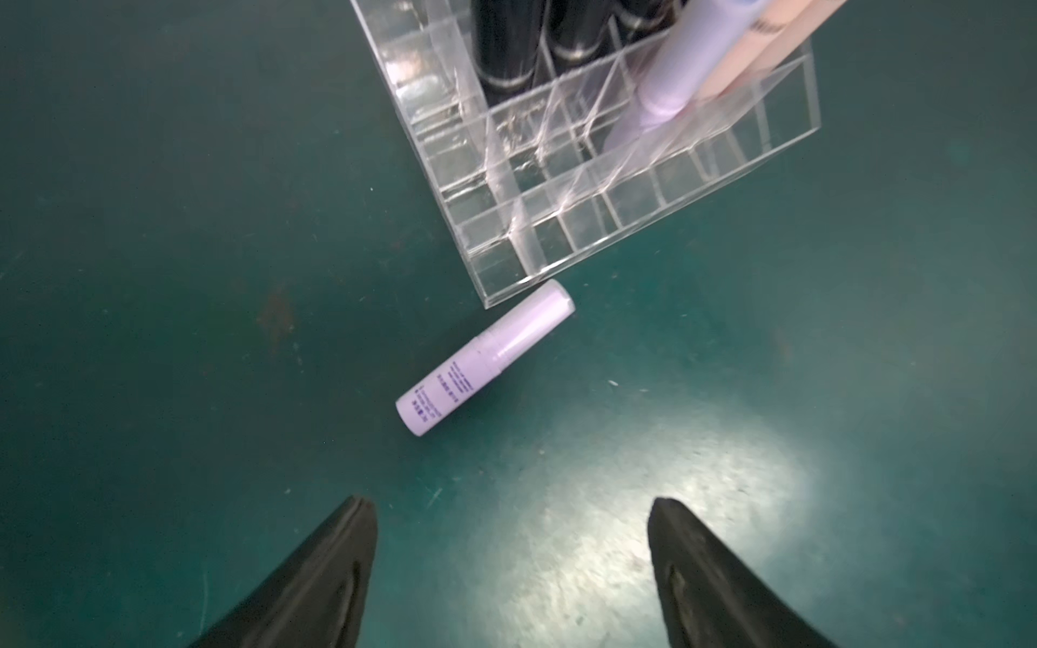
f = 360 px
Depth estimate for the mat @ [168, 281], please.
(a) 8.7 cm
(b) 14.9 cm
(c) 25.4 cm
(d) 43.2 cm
(b) 14.9 cm
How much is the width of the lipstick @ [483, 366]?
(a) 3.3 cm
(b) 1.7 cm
(b) 1.7 cm
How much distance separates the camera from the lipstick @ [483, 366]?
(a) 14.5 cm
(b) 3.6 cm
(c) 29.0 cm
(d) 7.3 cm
(a) 14.5 cm
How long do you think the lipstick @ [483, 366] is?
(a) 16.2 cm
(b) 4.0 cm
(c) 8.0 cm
(c) 8.0 cm
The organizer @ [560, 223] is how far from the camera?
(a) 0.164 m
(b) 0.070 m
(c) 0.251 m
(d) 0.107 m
(a) 0.164 m
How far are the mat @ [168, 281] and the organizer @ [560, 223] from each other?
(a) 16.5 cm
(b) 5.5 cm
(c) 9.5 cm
(a) 16.5 cm
